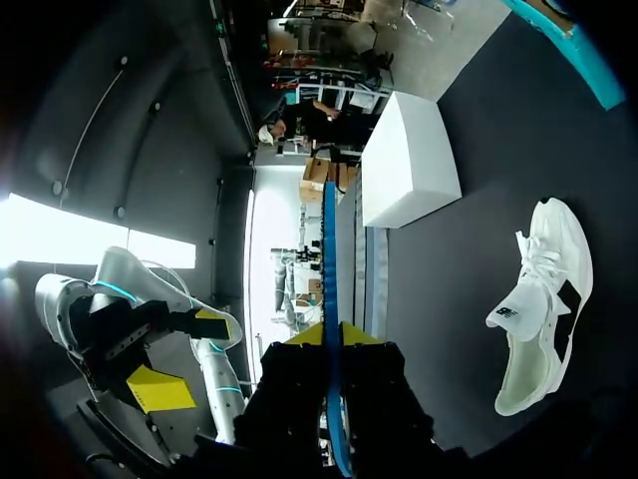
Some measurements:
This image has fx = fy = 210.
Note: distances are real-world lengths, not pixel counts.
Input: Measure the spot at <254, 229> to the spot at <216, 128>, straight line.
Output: About 248.7cm.
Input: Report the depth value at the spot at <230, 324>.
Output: About 16.6cm.
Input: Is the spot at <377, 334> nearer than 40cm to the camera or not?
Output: No.
